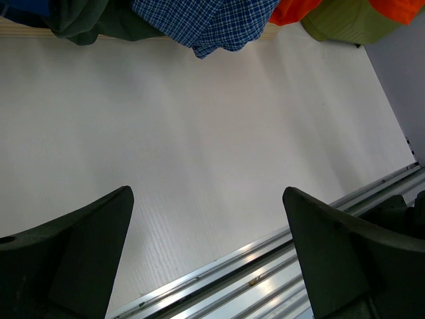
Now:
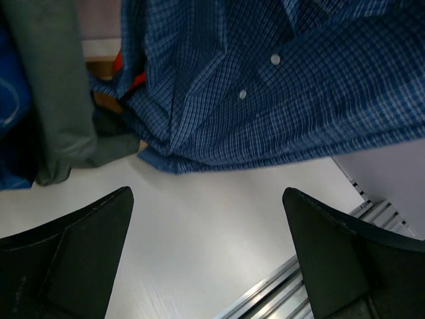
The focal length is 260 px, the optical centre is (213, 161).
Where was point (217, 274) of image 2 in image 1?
[252, 201]
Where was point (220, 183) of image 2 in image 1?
[270, 100]
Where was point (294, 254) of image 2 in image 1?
[335, 199]
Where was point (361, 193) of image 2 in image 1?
[412, 152]
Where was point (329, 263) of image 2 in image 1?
on the gripper
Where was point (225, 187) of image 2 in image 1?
[274, 107]
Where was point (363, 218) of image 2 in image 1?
[409, 179]
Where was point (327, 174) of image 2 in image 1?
[383, 122]
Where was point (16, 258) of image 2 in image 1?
on the gripper
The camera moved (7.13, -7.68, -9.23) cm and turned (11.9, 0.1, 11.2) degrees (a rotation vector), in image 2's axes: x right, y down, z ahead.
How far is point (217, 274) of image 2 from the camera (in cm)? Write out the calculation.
In image 1: (252, 201)
Lens distortion: small
With the camera's turn undone = (252, 201) rotated by (-11.9, -0.1, -11.2) degrees = (266, 250)
Disparity in x = 266 − 217 = 49 px
Pixels from centre = 266 − 213 = 53 px
Depth = (focal length × move right − pixels from centre × move ahead) / disparity = (260 × 7.13 − 53 × (-9.23)) / 49 = (1853.8 − (-489.19)) / 49 = 2342.99 / 49 = 47.8 cm
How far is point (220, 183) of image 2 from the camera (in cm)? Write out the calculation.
In image 1: (270, 100)
Lens distortion: small
With the camera's turn undone = (270, 100) rotated by (-11.9, -0.1, -11.2) degrees = (260, 145)
Disparity in x = 260 − 220 = 40 px
Pixels from centre = 260 − 213 = 47 px
Depth = (focal length × move right − pixels from centre × move ahead) / disparity = (260 × 7.13 − 47 × (-9.23)) / 40 = (1853.8 − (-433.81)) / 40 = 2287.61 / 40 = 57.2 cm
